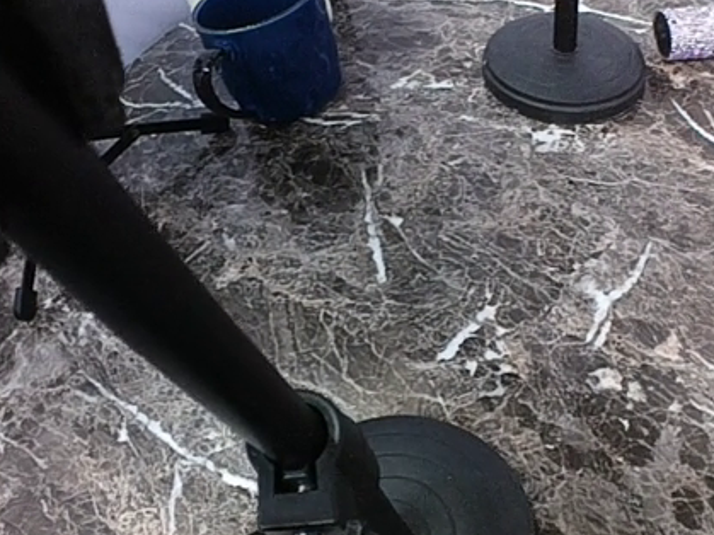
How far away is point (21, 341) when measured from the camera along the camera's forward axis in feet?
1.088

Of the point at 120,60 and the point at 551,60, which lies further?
the point at 551,60

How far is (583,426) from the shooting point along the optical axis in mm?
237

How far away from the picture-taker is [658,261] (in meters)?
0.275

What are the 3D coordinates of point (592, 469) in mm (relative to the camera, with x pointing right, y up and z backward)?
(101, -85, -225)

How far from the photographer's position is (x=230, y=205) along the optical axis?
36.3 cm

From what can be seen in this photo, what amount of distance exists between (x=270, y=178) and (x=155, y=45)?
0.871ft

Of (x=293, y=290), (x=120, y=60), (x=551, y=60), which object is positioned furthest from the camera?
(x=551, y=60)

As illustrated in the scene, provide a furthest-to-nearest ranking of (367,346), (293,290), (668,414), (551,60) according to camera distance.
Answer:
(551,60) → (293,290) → (367,346) → (668,414)

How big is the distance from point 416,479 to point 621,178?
0.674ft

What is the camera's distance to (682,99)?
1.106 feet

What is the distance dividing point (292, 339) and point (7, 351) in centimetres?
19.8

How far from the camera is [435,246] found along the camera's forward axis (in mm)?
310

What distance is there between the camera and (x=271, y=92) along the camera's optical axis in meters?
0.372

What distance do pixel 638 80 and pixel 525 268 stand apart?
0.159m

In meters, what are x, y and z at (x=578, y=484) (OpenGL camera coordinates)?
(0.094, -0.090, -0.222)

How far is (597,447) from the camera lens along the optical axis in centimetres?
23.0

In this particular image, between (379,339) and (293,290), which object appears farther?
(293,290)

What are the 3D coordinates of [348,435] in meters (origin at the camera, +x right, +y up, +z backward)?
(-0.001, -0.033, -0.111)

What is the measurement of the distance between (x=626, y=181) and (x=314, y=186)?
7.34 inches

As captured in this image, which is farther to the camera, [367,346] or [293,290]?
[293,290]

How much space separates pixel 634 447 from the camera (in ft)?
0.739

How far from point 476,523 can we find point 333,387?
96 millimetres
